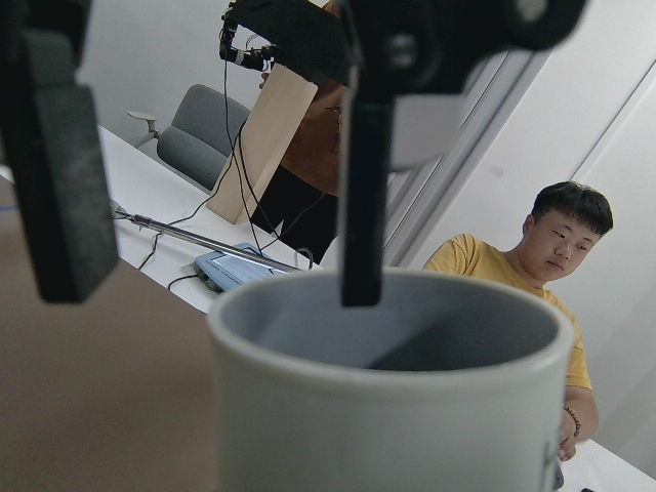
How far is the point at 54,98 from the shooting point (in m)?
0.085

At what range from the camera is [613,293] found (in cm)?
226.2

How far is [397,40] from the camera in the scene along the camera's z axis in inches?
3.18

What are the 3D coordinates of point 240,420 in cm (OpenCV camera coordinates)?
(-1.9, 3.8, 10.2)

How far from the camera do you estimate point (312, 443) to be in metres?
0.092

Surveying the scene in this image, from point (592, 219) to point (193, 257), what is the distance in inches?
39.11

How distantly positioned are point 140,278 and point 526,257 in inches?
42.53

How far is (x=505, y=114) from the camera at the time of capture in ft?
1.436

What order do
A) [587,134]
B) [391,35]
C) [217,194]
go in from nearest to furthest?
[391,35] → [217,194] → [587,134]

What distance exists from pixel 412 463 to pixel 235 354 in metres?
0.041

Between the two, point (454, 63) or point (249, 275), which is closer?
point (454, 63)

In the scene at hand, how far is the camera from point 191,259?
3.000 feet

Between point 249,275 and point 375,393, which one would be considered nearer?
point 375,393

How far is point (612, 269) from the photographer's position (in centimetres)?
224.3

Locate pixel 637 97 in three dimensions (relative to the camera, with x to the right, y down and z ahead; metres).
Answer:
(1.360, -0.648, 2.086)

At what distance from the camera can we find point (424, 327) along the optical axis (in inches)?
6.27

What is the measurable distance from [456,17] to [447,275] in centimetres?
8.7

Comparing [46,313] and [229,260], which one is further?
[229,260]

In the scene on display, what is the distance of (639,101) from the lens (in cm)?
208.7

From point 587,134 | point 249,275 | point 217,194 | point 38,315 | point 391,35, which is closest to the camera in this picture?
point 391,35

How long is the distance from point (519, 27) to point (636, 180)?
2489mm

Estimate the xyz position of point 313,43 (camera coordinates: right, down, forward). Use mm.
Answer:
(-37, -459, 1083)

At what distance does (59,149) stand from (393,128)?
0.062 m
